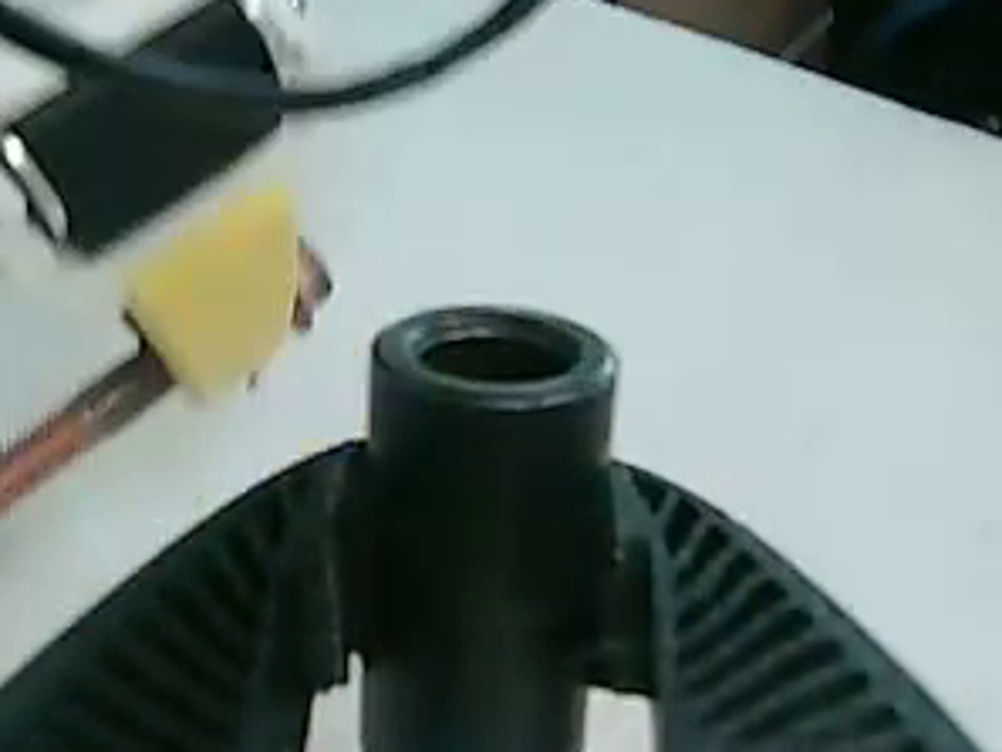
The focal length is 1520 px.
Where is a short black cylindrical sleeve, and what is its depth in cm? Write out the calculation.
Location: (487, 605)
Edges: (362, 559), (615, 559)
Span in pixels = 615 - 362 = 253 px
Physical span: about 2.1 cm
Distance = focal length * physical span / span in pixels = 1520 * 2.1 / 253 = 12.6 cm
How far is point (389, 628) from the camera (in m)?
0.129
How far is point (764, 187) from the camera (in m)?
0.438
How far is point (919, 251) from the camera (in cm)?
41.5
